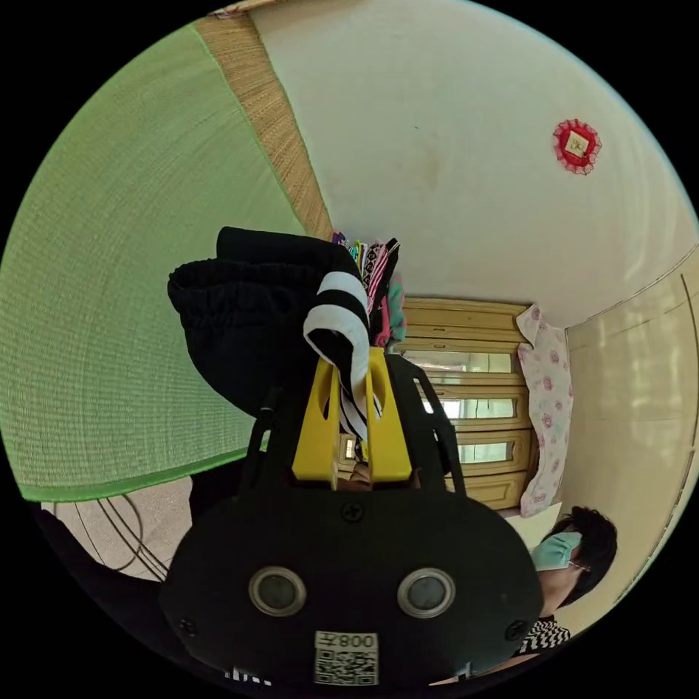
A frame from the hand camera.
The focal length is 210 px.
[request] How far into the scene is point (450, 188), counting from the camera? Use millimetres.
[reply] About 825 millimetres
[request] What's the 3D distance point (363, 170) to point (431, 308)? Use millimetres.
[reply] About 1605 millimetres
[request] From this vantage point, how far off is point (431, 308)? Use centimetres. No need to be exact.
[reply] About 212 centimetres
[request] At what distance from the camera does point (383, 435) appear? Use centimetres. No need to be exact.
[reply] About 7 centimetres
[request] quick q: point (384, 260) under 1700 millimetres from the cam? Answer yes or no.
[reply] Yes
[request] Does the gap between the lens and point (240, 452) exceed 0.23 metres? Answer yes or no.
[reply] Yes
